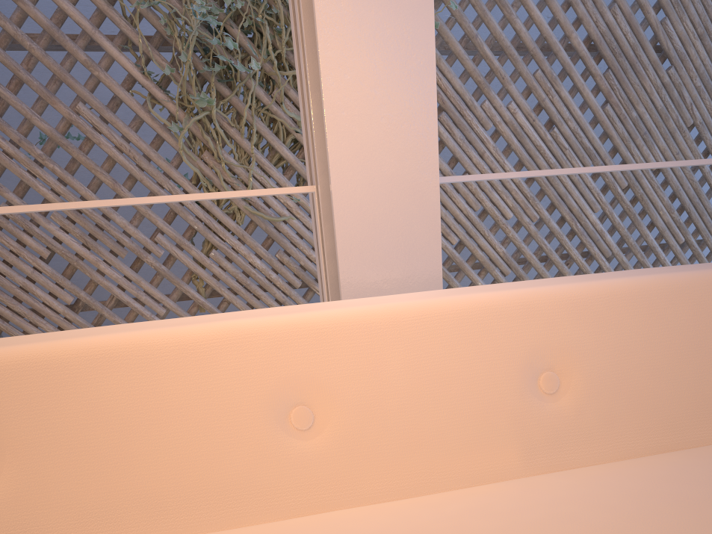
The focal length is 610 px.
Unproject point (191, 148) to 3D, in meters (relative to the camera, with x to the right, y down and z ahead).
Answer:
(-0.55, -0.37, 2.40)

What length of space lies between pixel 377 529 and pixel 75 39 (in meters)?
2.28

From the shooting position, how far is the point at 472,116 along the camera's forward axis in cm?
275

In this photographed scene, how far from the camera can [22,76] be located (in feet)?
7.28

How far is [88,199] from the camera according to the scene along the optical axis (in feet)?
7.42

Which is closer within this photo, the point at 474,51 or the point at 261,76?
the point at 261,76

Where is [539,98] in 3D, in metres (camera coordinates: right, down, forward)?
(0.73, -0.61, 2.86)

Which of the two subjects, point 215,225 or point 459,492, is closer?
point 459,492

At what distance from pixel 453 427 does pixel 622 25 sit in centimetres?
284

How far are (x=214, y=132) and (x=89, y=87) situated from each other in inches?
15.6

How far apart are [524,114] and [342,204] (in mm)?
2117

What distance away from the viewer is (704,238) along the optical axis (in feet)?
10.5

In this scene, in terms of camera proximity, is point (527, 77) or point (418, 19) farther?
point (527, 77)

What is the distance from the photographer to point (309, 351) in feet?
1.67

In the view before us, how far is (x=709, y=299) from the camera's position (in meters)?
0.60

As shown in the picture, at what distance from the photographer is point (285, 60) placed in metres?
2.51

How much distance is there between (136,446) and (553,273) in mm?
4118

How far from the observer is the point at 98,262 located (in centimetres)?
226

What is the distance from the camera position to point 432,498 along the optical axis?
1.51 feet

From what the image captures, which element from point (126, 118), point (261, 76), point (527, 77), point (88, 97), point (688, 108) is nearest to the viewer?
point (88, 97)

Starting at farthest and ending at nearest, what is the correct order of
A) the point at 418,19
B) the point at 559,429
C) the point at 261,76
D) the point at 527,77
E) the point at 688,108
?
the point at 688,108 → the point at 527,77 → the point at 261,76 → the point at 418,19 → the point at 559,429

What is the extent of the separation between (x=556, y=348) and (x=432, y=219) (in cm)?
40

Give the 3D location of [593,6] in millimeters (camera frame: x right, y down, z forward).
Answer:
(918, -927, 2923)
